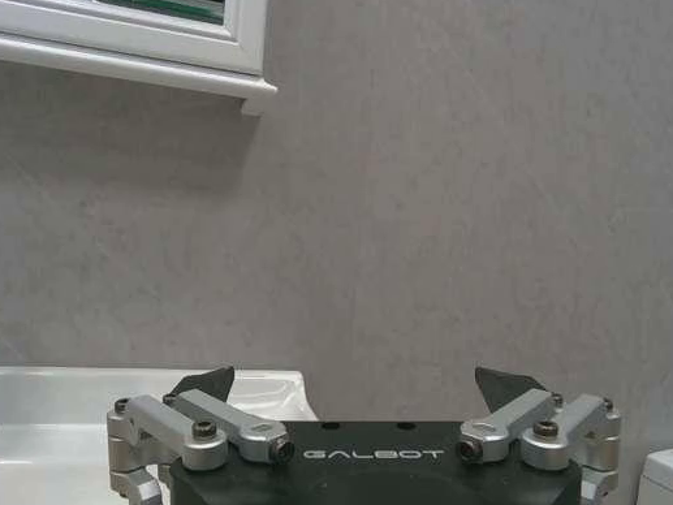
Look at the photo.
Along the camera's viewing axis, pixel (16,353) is 0.652 m out.
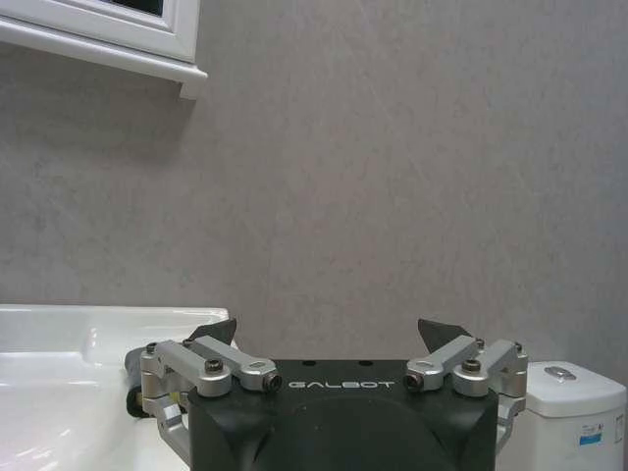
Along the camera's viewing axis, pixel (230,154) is 0.698 m out.
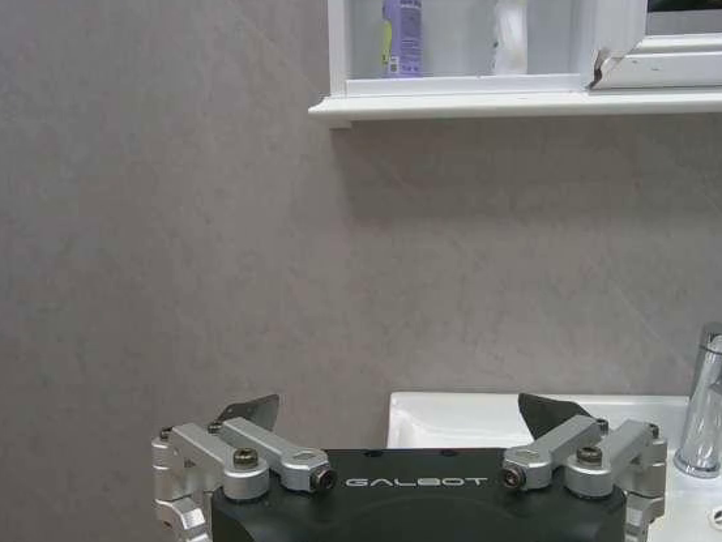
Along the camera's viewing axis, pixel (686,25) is 0.546 m out.
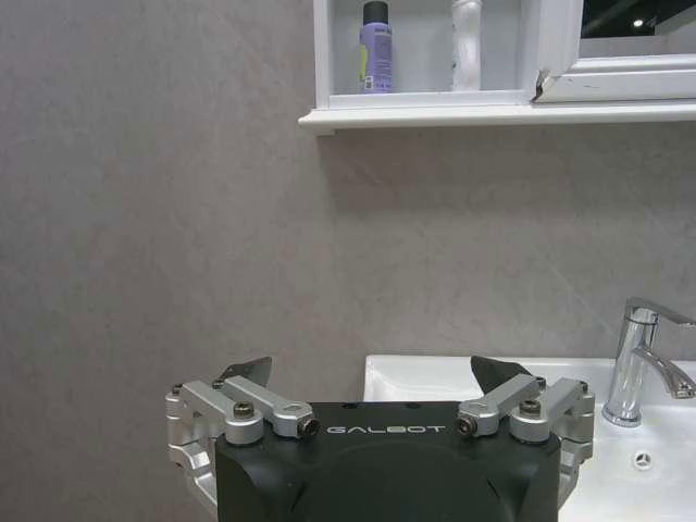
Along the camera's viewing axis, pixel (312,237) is 0.707 m out.
